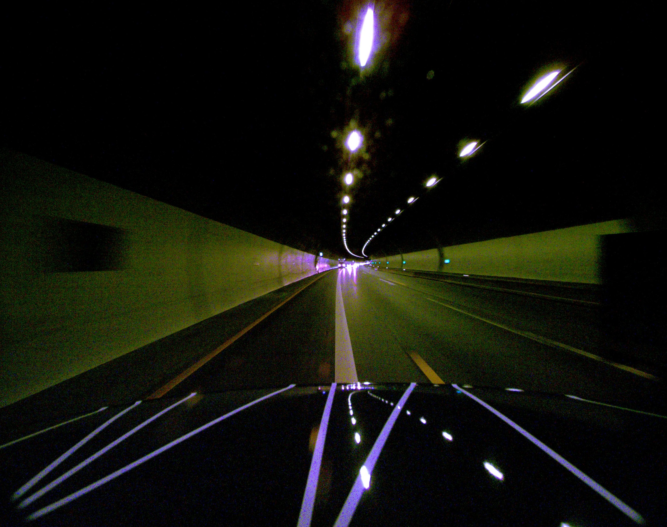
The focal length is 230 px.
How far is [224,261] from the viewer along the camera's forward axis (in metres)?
8.37

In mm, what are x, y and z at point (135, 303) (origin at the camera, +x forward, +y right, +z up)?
(4685, -3992, -743)

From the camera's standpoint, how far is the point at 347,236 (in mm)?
56031

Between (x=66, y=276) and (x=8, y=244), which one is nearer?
(x=8, y=244)

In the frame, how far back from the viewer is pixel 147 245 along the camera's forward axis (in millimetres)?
4985

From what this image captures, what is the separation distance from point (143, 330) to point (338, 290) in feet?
33.2

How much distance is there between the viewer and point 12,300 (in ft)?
9.62

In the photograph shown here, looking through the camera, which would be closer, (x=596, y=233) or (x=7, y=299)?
(x=7, y=299)

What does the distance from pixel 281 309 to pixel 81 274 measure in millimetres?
5703

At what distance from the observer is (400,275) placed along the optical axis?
2465 centimetres

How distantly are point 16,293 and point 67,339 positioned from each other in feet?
2.85

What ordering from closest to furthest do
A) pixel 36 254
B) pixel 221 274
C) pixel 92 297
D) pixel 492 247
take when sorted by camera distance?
1. pixel 36 254
2. pixel 92 297
3. pixel 221 274
4. pixel 492 247

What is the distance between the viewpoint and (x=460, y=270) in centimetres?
2420

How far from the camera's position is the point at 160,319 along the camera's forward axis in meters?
5.24

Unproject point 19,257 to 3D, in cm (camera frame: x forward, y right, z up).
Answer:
(299, -403, 11)

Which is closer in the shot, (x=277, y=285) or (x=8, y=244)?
(x=8, y=244)

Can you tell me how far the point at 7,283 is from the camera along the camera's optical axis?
2.89 metres

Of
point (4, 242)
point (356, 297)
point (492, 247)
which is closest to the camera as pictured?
point (4, 242)

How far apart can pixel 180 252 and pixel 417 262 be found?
122 feet

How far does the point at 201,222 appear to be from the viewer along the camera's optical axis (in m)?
6.64

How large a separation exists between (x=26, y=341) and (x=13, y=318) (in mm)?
325

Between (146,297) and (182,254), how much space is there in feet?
5.00

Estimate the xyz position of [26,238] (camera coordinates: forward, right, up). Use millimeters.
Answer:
(3047, -4007, 364)
